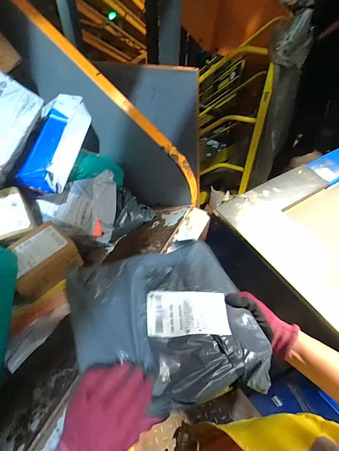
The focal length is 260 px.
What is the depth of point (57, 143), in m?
0.585
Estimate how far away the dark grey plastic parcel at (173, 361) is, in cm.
41.2
